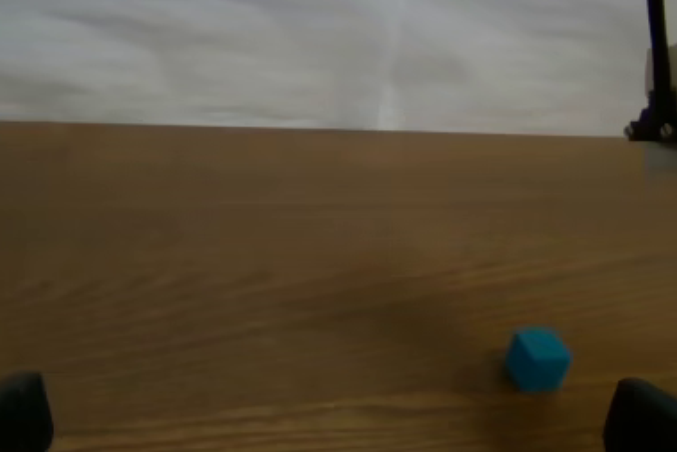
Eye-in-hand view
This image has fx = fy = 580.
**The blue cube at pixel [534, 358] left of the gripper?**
No.

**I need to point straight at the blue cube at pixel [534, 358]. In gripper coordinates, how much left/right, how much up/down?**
Go 11.4 cm right and 16.4 cm down.

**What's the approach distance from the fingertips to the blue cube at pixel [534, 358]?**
Close to 20.3 cm.

